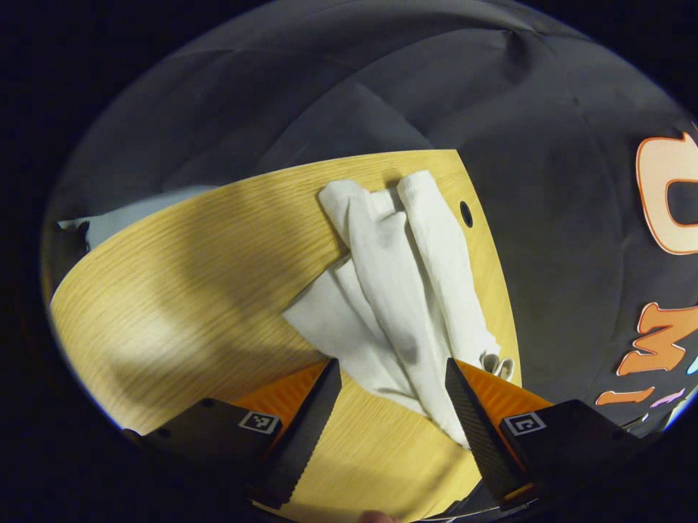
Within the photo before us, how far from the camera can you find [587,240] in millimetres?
305

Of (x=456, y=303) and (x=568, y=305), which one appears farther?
(x=568, y=305)

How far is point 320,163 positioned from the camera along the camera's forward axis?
16.3 cm

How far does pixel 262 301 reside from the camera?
117 mm

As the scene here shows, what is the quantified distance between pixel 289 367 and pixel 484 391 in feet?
0.342

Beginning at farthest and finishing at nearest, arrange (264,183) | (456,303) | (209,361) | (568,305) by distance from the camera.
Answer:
(568,305), (456,303), (264,183), (209,361)

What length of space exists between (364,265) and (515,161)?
1.510ft

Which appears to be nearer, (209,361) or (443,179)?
(209,361)

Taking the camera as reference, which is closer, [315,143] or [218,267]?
[218,267]

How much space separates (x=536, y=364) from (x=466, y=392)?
819 mm

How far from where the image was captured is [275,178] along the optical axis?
13.4cm

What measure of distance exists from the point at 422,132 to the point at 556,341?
0.769 m

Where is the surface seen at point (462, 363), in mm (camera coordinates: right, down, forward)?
(66, 72, 117)

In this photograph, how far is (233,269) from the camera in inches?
4.32

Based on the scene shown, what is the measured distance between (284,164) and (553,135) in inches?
22.96

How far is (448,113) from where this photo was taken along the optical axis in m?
0.353

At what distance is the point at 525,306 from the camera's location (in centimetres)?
49.9

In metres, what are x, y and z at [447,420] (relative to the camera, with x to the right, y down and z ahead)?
(0.091, 0.188, 0.170)

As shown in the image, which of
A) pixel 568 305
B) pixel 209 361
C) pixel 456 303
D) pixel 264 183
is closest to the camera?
pixel 209 361

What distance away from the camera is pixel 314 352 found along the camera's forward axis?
0.130 meters

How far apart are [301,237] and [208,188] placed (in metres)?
0.574

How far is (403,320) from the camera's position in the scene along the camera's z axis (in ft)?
0.530

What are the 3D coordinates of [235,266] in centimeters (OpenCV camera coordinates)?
(-6.0, 0.2, 11.1)
